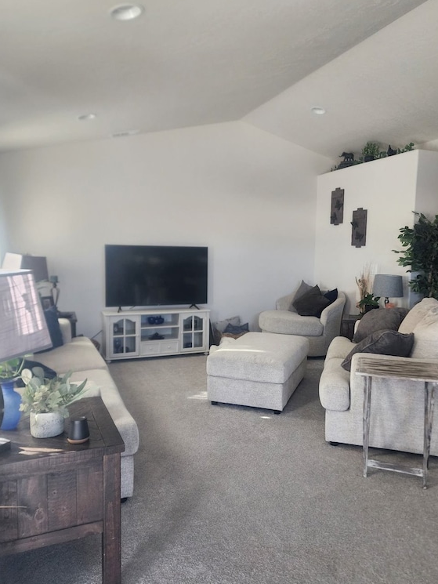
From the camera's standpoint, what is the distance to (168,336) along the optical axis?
18.4ft

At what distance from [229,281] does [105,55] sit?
3676mm

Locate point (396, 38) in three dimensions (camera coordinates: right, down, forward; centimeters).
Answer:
(136, -193, 333)

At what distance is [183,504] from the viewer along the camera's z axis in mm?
2358

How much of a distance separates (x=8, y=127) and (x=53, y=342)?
1.92 metres

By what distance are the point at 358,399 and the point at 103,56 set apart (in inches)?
109

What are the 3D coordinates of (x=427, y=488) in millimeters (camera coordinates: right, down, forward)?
(1189, 1121, 2551)

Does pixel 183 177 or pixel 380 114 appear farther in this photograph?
pixel 183 177

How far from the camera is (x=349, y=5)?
2.85 metres

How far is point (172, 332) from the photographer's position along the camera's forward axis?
5.66 meters

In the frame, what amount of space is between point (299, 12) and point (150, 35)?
1.00m

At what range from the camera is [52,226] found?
17.1 ft

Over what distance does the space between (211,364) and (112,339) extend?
1.88 m

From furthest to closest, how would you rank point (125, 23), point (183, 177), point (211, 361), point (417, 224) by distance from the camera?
point (183, 177) > point (417, 224) > point (211, 361) > point (125, 23)

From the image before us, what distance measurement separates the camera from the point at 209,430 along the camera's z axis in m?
3.30

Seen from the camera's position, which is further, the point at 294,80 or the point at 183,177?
the point at 183,177

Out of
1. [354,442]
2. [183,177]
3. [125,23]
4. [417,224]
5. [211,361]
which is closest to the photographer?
[125,23]

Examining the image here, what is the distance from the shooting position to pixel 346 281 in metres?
5.77

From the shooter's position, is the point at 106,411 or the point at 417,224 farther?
the point at 417,224

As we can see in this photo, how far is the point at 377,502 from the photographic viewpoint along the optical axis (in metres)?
2.40

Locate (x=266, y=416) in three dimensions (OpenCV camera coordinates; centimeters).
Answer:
(38, 100, 358)

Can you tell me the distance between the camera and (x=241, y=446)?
305cm

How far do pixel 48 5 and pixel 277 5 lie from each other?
1.39 meters
